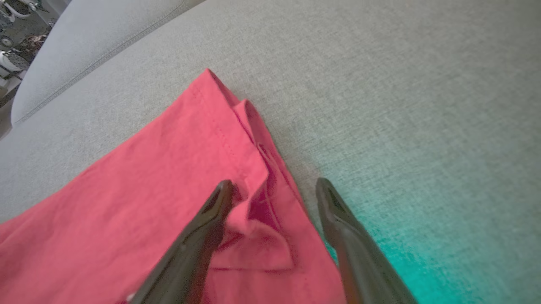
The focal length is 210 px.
### In terms of distance from the camera, does point (x=246, y=20) exceed the green glow located at (x=424, y=276)? (yes/no)
Yes.

### In terms of distance from the camera, does point (x=345, y=207) exceed point (x=142, y=16)? (yes/no)
No.

### In terms of distance from the camera, does point (x=117, y=47) exceed point (x=471, y=289)? (yes/no)
Yes.

### In terms of distance from the camera, does point (x=182, y=266) exceed point (x=437, y=22)? (yes/no)
No.

### From the green glow located at (x=424, y=276), how far is point (x=117, y=47)? Use cm.
Somewhere around 59.1 centimetres.

### How far would I have to move to get from point (x=345, y=207) to point (x=142, y=16) in a straight line? Use cm.
~56.3 centimetres

### What distance separates point (x=471, y=289) from point (x=246, y=20)? Use cm.
Around 23.3 centimetres.

